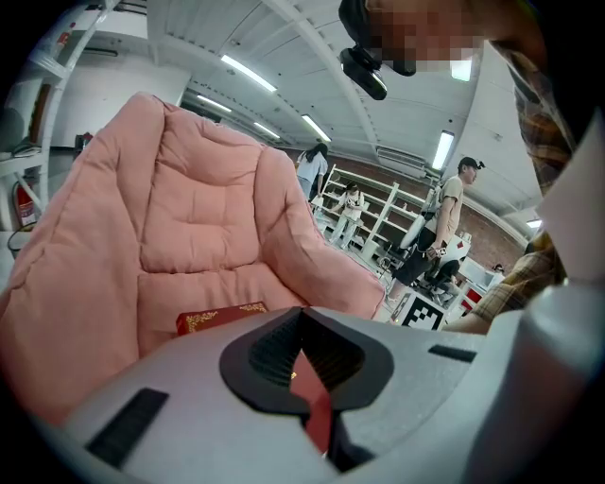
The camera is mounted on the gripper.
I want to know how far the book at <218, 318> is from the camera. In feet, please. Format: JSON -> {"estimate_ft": 0.7}
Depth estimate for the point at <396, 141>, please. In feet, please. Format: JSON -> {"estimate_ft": 8.9}
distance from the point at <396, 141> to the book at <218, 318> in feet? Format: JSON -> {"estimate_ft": 14.3}
